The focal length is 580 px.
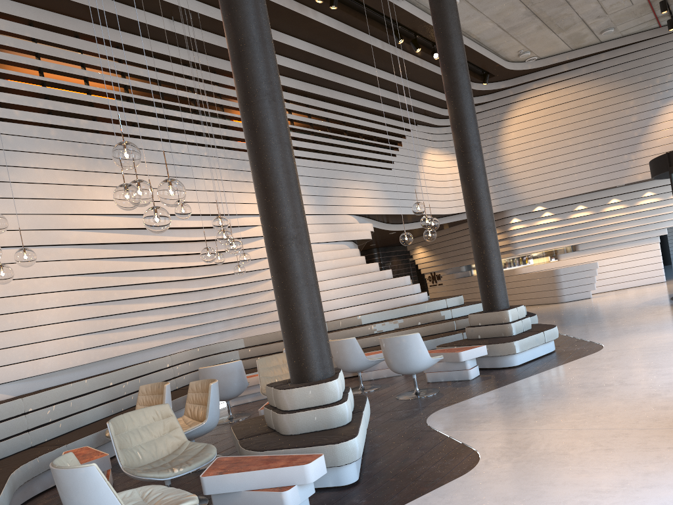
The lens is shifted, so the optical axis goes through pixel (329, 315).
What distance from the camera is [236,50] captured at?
460cm

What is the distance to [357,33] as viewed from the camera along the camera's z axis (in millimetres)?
10387

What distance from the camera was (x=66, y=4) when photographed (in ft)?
23.0

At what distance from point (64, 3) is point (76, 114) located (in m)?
1.29

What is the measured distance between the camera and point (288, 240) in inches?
182

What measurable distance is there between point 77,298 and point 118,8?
3.81 meters

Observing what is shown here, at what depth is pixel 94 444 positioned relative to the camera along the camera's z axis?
6.23 meters

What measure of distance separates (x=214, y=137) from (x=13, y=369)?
4.81m

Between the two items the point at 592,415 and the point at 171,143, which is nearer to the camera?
the point at 592,415

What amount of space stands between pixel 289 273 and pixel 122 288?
12.6 ft

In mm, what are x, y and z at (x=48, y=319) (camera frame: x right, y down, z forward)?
(-3198, 46, 6584)

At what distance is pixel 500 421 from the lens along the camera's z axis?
508 cm

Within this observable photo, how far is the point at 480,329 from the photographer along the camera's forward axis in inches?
323

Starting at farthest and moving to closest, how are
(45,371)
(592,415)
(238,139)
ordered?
(238,139), (45,371), (592,415)

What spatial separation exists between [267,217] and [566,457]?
2830mm

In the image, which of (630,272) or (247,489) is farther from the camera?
(630,272)

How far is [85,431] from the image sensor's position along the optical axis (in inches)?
255

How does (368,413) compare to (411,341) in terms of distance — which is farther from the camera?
(411,341)

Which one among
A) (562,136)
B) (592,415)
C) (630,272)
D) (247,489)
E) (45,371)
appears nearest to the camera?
(247,489)

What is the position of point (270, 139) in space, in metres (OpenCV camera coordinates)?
(-0.47, -1.39, 4.59)

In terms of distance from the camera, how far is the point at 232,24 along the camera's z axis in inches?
180

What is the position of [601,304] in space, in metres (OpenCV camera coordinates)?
(6.13, -0.24, 13.09)

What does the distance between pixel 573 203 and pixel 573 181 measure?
0.72m
